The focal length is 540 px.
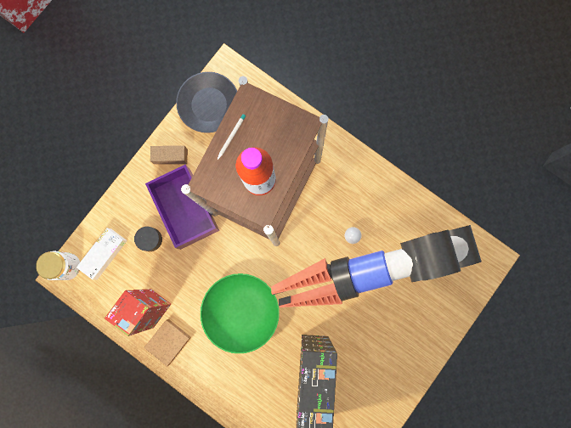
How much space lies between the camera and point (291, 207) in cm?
130.4

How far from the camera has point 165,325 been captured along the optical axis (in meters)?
1.259

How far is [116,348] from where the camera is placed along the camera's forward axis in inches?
69.50

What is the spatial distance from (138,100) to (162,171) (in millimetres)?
1121

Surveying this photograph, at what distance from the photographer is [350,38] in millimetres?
2345

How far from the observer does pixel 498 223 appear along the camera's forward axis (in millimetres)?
2229

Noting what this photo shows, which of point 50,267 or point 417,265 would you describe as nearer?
point 417,265

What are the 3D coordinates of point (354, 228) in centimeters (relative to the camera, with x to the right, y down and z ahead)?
(16.4, 3.5, 126.9)

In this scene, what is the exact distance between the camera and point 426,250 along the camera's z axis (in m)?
0.950

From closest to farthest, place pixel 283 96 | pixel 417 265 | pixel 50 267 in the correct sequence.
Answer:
pixel 417 265 < pixel 50 267 < pixel 283 96

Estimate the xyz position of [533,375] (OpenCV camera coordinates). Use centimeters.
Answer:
(100.6, 65.7, 214.9)

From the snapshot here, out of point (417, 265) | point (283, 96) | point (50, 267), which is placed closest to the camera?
point (417, 265)

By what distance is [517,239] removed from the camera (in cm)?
221.9

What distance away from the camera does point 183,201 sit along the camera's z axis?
131.9cm

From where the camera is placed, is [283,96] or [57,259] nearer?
[57,259]

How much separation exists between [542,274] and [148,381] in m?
1.603

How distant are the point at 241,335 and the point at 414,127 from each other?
137.7 cm

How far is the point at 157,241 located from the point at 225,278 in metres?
0.185

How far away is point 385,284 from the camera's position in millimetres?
1026

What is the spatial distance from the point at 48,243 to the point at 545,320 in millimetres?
2084

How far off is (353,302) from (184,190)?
1.725 feet

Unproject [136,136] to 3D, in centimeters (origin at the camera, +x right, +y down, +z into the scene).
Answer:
(-63.6, -33.2, 231.4)

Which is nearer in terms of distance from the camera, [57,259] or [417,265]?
[417,265]
